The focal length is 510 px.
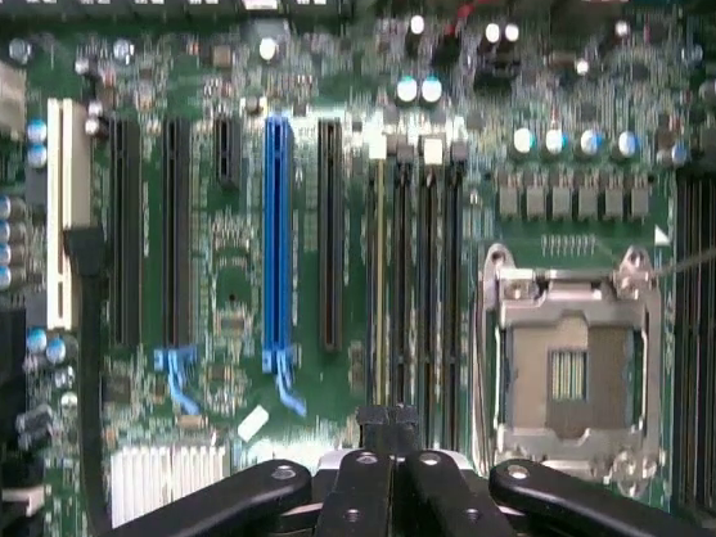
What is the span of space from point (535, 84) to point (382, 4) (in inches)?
2.76

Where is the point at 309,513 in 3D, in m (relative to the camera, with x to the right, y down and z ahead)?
(-0.009, 0.047, 0.096)

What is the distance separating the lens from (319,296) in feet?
0.665

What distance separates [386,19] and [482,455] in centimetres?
18.1

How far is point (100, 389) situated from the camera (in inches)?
8.13

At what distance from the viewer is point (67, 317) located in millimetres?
192

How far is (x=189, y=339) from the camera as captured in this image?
0.205 m

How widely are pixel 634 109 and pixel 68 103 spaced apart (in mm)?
224

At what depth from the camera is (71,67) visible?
0.206m

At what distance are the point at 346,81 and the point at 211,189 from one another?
70mm

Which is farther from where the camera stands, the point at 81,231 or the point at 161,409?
the point at 161,409

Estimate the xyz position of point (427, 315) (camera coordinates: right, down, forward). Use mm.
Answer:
(28, 19, 203)

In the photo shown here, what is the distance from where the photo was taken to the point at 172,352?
19.4cm

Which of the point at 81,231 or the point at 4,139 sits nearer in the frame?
the point at 81,231

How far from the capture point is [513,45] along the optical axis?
197mm

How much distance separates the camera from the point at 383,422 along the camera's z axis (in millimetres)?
140

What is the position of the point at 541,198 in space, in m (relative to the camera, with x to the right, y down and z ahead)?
(0.073, -0.028, 0.198)

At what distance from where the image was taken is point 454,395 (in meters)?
0.203

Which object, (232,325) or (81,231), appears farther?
(232,325)

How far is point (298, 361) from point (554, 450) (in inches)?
4.28

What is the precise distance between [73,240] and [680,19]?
10.00 inches
